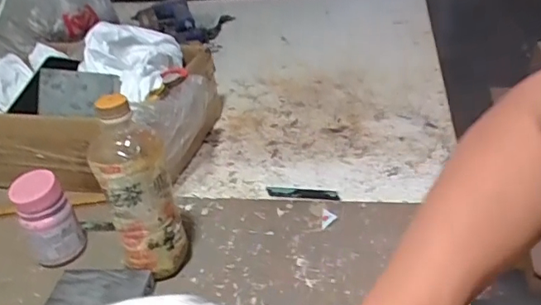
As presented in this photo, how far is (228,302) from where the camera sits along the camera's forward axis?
549 millimetres

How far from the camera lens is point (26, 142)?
73.2 cm

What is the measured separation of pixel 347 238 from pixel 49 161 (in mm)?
429

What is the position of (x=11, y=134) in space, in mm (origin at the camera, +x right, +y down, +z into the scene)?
(-353, -24, 730)

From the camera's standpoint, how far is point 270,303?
1.772ft

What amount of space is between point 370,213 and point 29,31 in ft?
2.593

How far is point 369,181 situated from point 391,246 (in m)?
0.141

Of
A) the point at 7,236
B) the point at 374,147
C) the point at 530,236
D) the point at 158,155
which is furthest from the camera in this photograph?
the point at 374,147

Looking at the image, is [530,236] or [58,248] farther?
[58,248]

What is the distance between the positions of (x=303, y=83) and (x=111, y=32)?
14.65 inches

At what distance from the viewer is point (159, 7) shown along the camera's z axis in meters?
1.289

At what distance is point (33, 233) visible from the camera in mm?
599

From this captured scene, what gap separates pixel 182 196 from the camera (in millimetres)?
734

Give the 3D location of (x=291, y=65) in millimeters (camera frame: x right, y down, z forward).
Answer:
(43, -178, 1078)

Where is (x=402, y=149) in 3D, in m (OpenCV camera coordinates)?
(0.193, -0.004, 0.766)

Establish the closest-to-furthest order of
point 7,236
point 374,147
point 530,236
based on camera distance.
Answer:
point 530,236, point 7,236, point 374,147

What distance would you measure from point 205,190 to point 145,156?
0.239 meters

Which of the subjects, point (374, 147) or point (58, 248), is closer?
point (58, 248)

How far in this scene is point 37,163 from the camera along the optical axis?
74.8 cm

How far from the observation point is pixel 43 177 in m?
0.591

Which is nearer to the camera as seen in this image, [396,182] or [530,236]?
[530,236]

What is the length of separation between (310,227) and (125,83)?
332 mm

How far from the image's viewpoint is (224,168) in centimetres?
78.5
